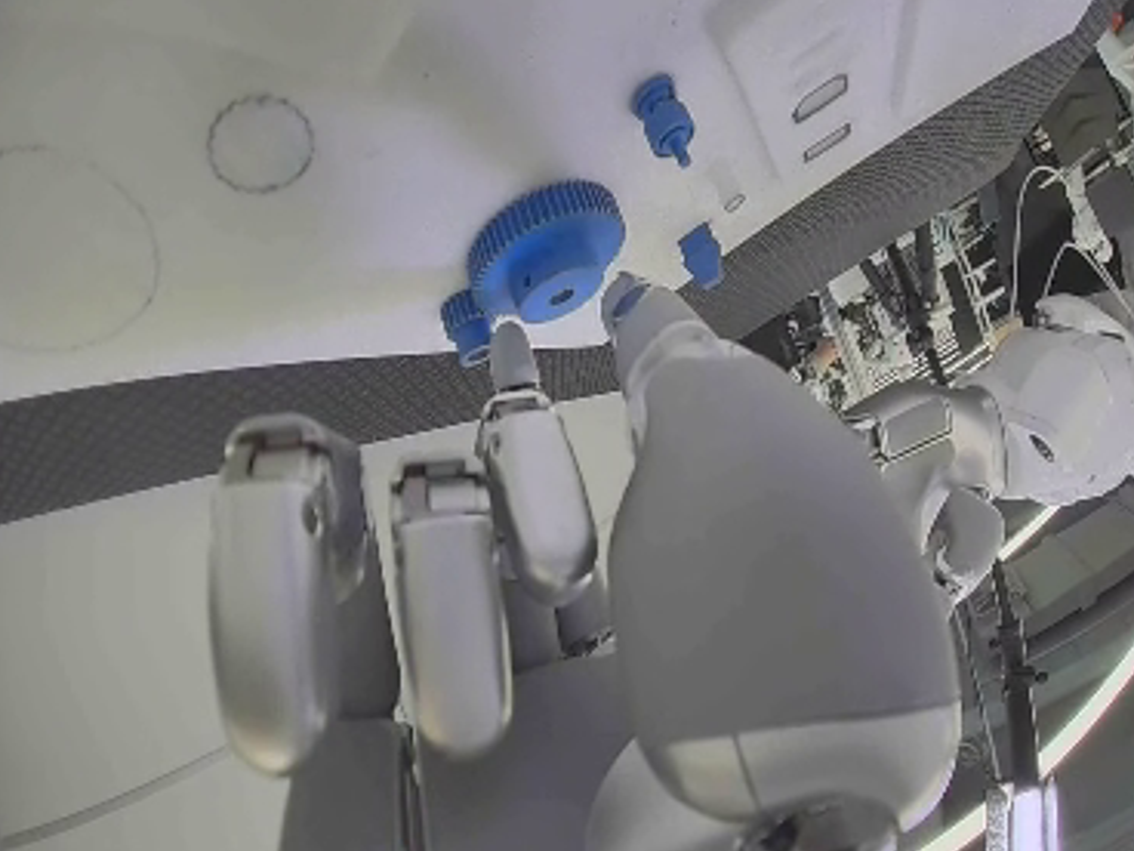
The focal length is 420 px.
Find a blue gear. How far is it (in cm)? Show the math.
Location: (537, 260)
Opposite edges: (472, 278), (624, 228)
Span in the image = sqrt((624 - 472)^2 + (278 - 228)^2) = 160 px
True span ≈ 5.8 cm
Depth = focal length * true span / span in the image = 420 * 5.8 / 160 = 15.2 cm
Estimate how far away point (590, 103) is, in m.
0.10
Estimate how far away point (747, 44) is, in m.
0.10
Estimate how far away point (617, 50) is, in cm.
9.2
